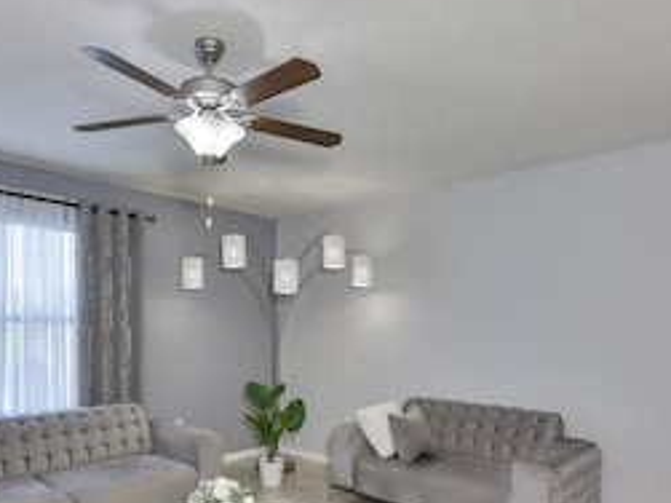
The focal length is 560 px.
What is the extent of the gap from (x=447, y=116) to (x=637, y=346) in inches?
81.2

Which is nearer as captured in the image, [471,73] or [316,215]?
[471,73]

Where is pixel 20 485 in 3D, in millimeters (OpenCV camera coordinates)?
(-1987, 1474, 3115)

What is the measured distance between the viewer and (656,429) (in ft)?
12.5

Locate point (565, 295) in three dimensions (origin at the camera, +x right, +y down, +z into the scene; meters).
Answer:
(1.64, 0.38, 4.27)

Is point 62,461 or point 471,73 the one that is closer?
point 471,73

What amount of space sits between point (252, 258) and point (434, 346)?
209 cm

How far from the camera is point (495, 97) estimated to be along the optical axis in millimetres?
3186

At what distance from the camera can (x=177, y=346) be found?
198 inches

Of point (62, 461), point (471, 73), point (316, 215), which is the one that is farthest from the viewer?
point (316, 215)

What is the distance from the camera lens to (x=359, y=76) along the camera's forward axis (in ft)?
9.33

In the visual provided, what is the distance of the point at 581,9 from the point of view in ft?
7.76

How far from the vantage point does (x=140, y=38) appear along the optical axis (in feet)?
7.74

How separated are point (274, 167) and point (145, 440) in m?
2.32

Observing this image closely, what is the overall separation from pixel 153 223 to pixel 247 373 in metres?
1.87

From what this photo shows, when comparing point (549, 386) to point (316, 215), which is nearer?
point (549, 386)

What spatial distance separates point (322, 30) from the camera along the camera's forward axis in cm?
240

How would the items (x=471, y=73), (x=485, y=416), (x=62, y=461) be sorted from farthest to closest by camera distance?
(x=485, y=416) → (x=62, y=461) → (x=471, y=73)

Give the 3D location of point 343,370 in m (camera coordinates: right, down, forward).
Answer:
(0.03, 1.24, 5.49)

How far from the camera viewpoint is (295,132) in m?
2.51

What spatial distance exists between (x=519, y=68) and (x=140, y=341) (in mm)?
3494

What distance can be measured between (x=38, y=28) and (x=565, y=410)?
4.04 metres

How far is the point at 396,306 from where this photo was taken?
5.17 metres
